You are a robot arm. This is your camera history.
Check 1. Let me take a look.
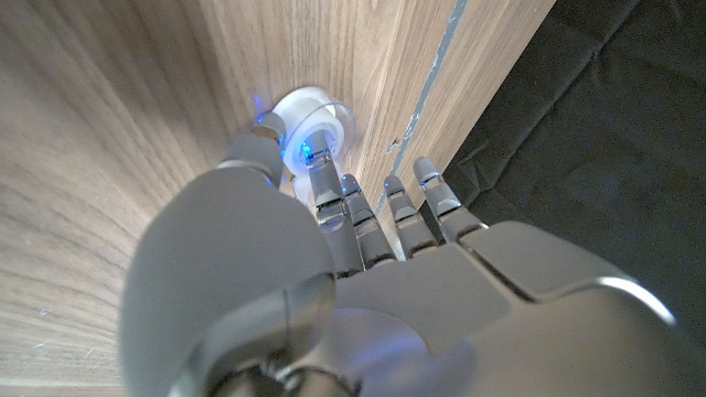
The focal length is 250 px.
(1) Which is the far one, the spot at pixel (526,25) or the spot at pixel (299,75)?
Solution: the spot at pixel (526,25)
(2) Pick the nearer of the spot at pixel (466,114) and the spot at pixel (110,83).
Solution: the spot at pixel (110,83)
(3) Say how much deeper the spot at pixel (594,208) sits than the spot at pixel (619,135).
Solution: 6.5 centimeters
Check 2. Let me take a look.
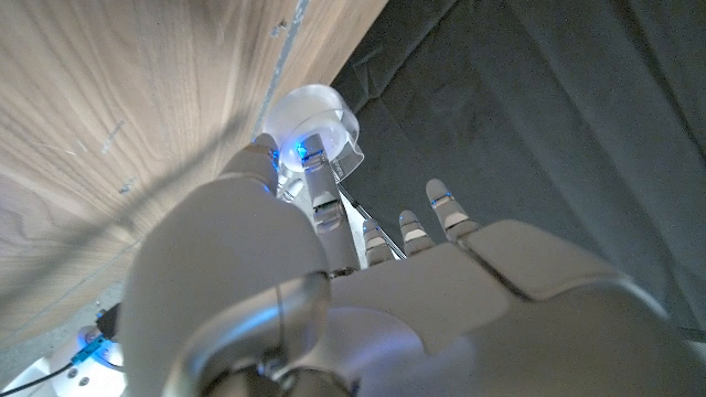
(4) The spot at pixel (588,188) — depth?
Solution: 45.1 centimeters
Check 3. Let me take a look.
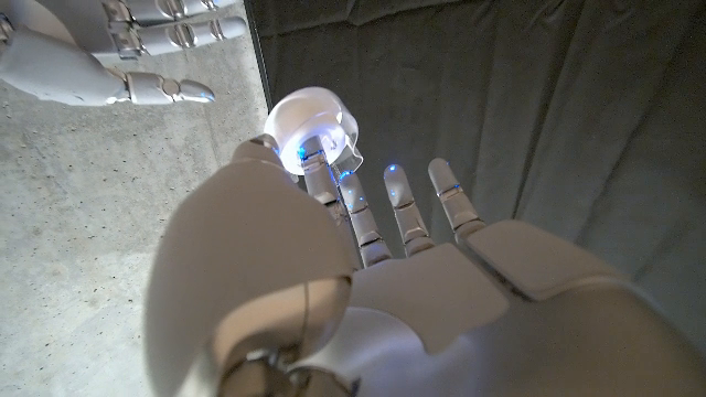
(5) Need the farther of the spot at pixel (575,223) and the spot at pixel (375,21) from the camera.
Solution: the spot at pixel (375,21)
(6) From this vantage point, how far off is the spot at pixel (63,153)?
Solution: 53.2 centimeters
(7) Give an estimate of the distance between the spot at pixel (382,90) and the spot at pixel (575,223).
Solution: 44.5 centimeters
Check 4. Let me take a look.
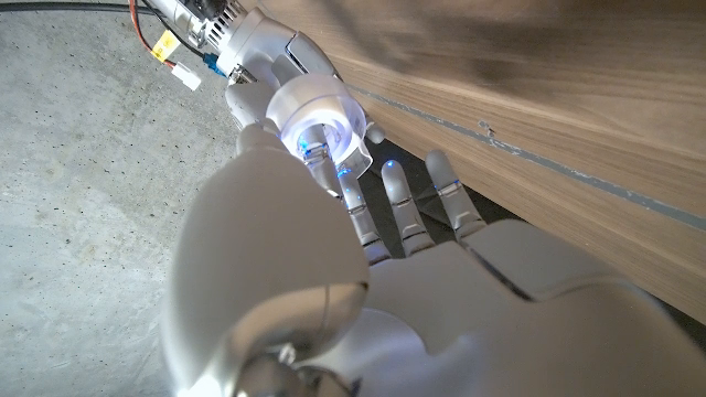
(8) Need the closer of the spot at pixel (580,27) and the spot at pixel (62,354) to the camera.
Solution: the spot at pixel (580,27)
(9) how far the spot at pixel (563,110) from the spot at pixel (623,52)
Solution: 6.0 centimeters
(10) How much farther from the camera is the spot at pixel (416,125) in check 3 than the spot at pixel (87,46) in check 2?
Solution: 42.2 centimeters
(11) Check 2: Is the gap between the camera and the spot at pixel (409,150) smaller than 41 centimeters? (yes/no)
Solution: no
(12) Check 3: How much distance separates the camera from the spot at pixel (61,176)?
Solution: 53.7 centimeters
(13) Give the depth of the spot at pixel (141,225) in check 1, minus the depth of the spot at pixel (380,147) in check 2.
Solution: -57.9 centimeters
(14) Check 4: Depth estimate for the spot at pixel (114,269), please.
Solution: 72.1 centimeters
